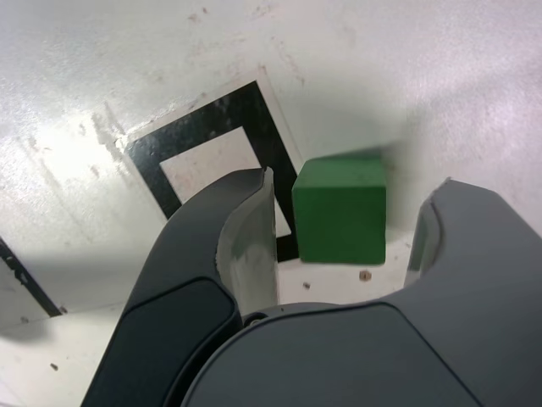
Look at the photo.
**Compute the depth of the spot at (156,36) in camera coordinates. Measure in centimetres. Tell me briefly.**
The spot at (156,36) is at a depth of 17.2 centimetres.

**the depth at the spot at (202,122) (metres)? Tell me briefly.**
The spot at (202,122) lies at roughly 0.186 metres from the camera.

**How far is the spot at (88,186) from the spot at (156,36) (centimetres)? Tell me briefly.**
The Euclidean distance from the spot at (88,186) to the spot at (156,36) measures 11.6 centimetres.

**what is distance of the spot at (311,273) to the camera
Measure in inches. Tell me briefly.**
In this image, the depth of the spot at (311,273) is roughly 8.3 inches.

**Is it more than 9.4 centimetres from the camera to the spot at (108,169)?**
Yes.

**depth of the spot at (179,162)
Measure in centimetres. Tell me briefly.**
From the viewpoint of this photo, the spot at (179,162) is 20.2 centimetres away.

